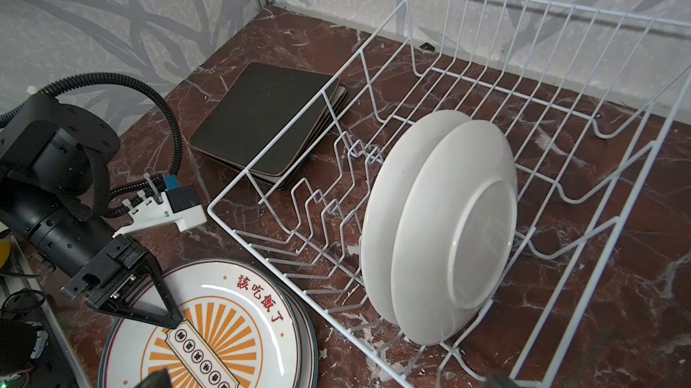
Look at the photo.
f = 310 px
Question: Is the top round plate @ (229, 356) farther from the gripper's fingertips than 20 cm, taking the shortest straight path?
Answer: yes

Question: up or down in the image to move the gripper away from the white plate @ (412, 149)?
Answer: down

Question: Going by the image alone, is the top round plate @ (229, 356) on the right or the left of the white plate @ (412, 149)?
Answer: left

